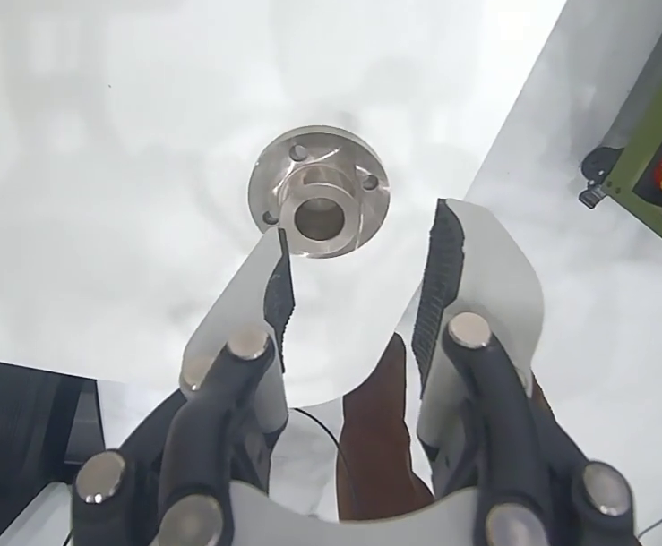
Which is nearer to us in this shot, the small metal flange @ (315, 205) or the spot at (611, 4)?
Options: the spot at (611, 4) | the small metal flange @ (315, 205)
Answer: the small metal flange @ (315, 205)
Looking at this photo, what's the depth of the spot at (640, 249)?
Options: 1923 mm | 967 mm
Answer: 967 mm
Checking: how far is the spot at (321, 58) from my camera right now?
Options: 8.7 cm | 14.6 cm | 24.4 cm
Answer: 14.6 cm
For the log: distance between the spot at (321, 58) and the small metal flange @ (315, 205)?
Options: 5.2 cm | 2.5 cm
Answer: 5.2 cm
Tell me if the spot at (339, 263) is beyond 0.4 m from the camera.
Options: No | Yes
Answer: No
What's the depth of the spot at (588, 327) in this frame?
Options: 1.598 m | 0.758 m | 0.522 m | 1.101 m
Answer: 1.101 m
